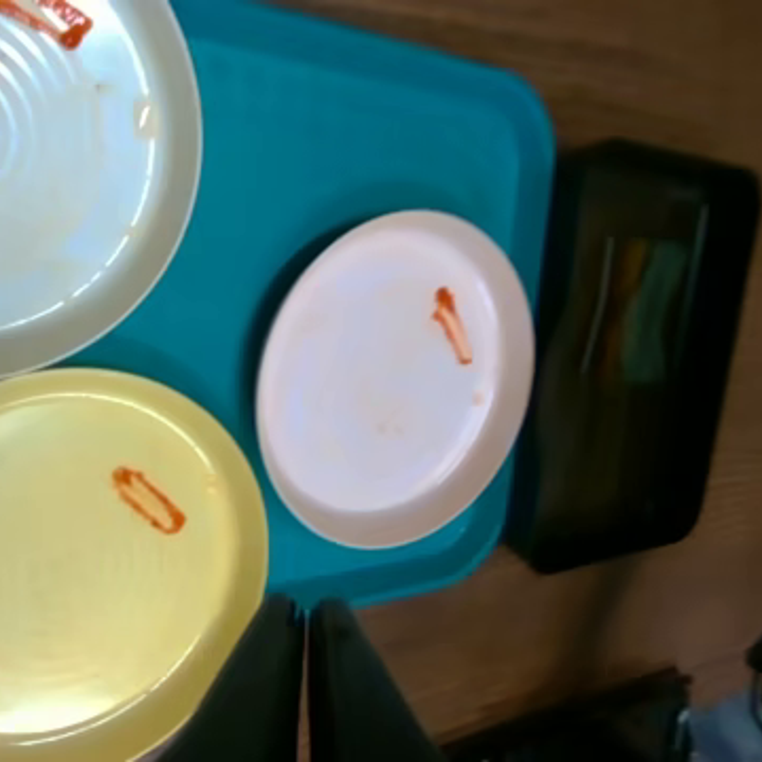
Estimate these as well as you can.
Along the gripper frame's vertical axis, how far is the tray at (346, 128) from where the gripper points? 35mm up
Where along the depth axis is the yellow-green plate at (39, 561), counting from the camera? 304mm
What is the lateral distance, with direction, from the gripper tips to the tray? 20mm to the right
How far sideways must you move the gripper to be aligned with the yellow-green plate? 118mm to the left
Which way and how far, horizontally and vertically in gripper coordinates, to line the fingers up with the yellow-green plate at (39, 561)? 118mm to the left; 133mm down
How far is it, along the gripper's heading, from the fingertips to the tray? 299mm
